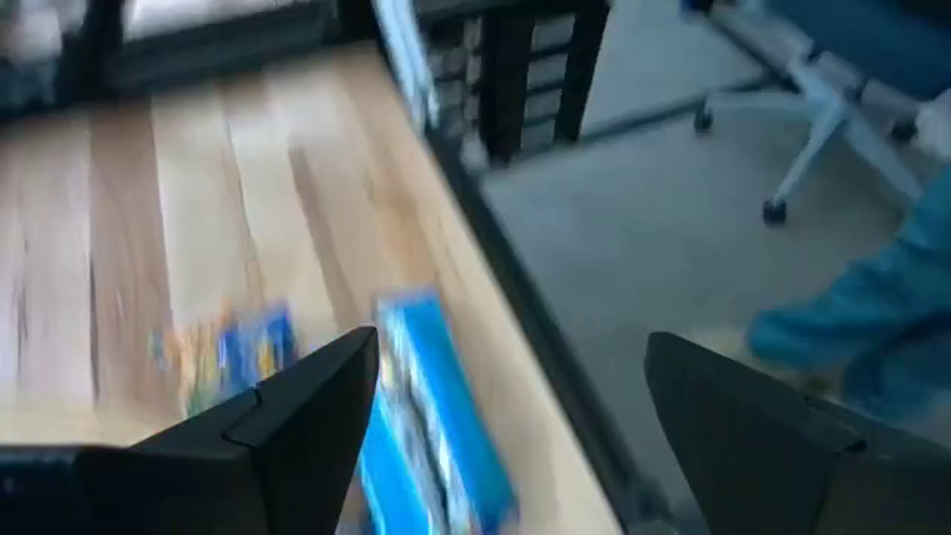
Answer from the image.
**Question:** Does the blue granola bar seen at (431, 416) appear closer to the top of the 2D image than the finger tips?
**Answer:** No.

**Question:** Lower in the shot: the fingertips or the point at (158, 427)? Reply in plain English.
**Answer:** The point at (158, 427) is lower in the shot.

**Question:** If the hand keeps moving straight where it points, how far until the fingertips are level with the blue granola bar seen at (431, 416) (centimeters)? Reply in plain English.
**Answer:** The approach-axis offset between the TCP and the blue granola bar seen at (431, 416) is 9.8 cm.

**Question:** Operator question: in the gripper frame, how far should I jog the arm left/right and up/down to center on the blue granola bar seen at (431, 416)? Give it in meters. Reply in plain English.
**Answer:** To line the gripper up with the blue granola bar seen at (431, 416) in its own frame, it should move 0.034 m left and 0.090 m down.

